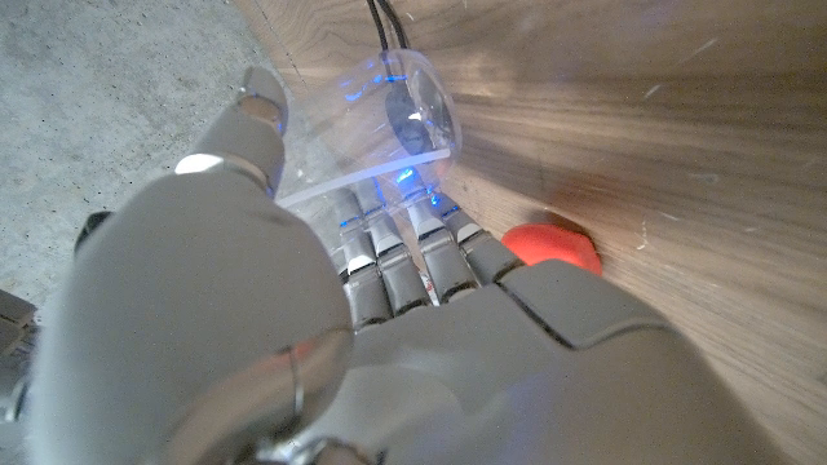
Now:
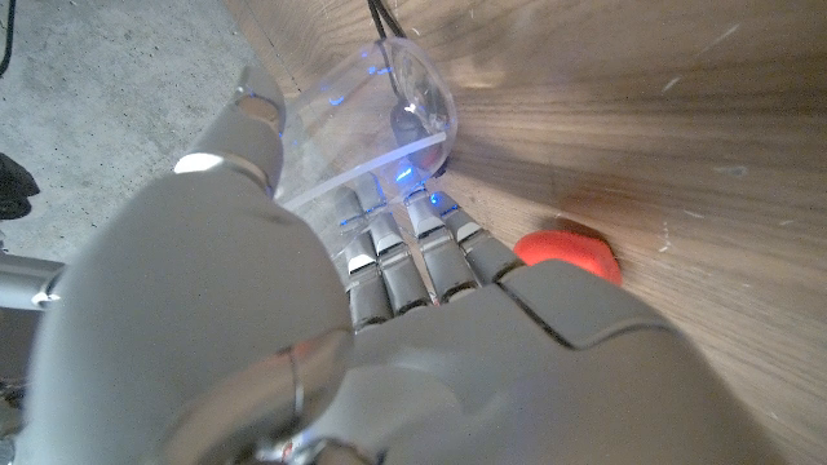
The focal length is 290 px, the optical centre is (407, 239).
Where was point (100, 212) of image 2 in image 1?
[91, 187]
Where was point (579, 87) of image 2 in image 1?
[567, 86]
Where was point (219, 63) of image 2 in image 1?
[210, 34]
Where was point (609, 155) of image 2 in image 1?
[594, 155]
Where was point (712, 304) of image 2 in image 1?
[683, 300]
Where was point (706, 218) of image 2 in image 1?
[680, 221]
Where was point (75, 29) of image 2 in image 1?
out of view
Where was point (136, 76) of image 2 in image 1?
[123, 46]
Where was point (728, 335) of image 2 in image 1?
[696, 329]
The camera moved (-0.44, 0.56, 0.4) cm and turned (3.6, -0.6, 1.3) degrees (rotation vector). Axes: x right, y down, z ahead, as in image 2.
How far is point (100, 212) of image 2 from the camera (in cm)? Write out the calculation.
Same point in image 1: (91, 187)
Lens distortion: small
Without the rotation = (91, 187) rotated by (-3.6, 0.6, -1.3) degrees = (99, 213)
Shift in x = 99 - 100 = -1 px, too small to triangulate
Depth by eye ≈ 65.5 cm
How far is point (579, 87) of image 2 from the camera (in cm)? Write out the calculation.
Same point in image 1: (567, 86)
Lens distortion: small, but non-square pixels can throw off triangulation
Depth by eye ≈ 12.5 cm
